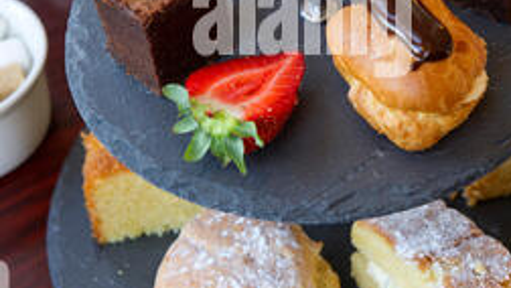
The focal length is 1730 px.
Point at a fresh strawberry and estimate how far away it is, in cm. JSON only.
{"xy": [236, 104], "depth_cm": 60.3}
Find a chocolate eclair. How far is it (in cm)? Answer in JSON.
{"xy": [408, 61], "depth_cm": 59.4}
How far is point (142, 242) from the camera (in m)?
0.726
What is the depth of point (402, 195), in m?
0.584
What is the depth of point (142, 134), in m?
0.608
